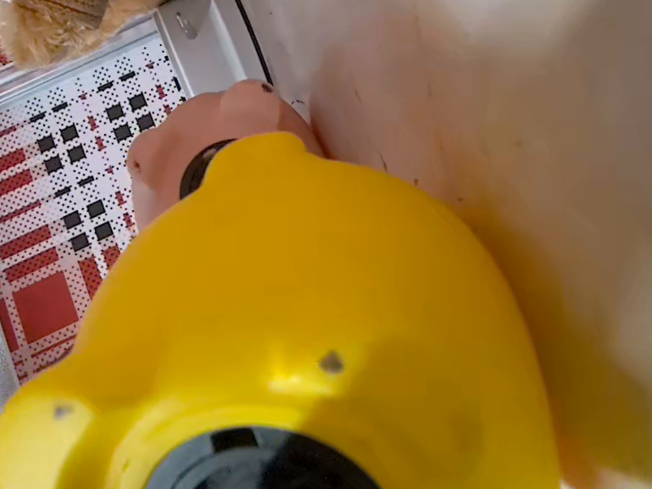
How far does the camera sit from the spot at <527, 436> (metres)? 0.102 meters.
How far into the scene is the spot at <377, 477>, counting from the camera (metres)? Roughly 0.089 meters from the viewpoint.
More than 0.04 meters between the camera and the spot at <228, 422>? Yes
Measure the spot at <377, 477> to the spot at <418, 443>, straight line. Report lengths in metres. Somewhere around 0.008 meters.
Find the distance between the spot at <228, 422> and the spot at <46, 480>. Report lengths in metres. roughly 0.033 meters
